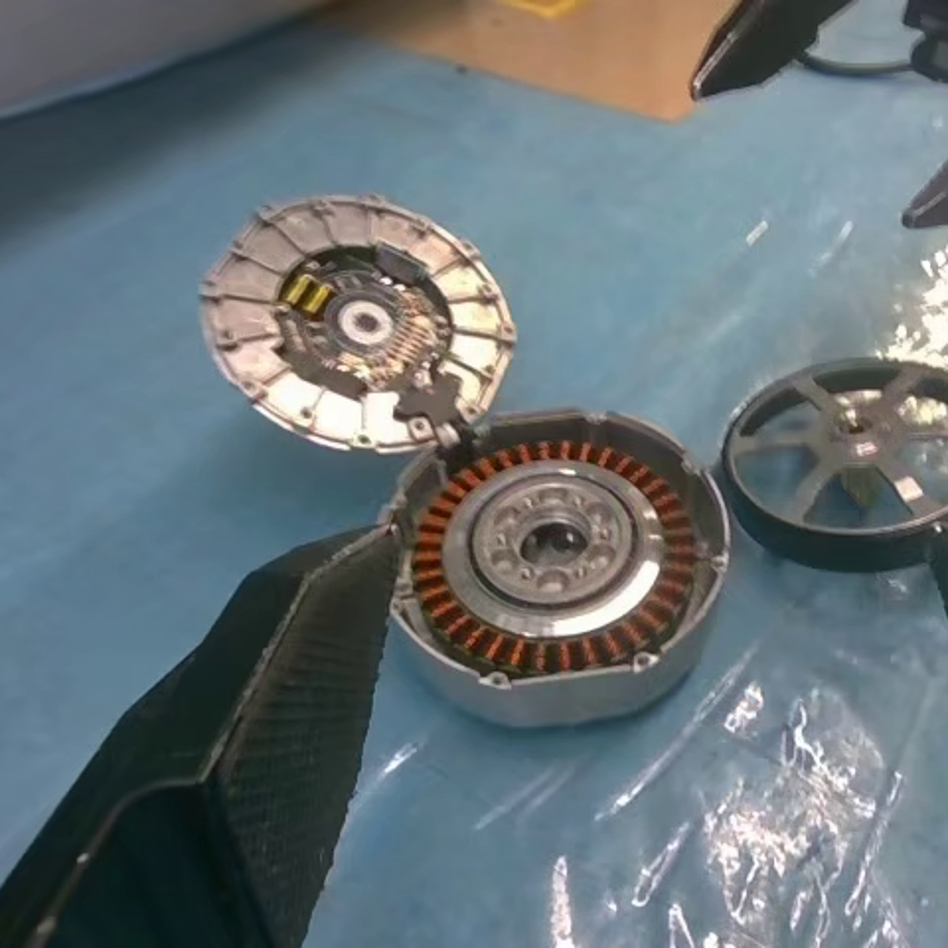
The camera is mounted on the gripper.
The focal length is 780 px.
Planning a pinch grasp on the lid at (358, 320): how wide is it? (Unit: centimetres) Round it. approx. 9 centimetres
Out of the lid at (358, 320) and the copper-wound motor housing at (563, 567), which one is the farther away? the lid
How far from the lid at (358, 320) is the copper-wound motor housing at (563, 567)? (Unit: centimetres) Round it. approx. 11 centimetres
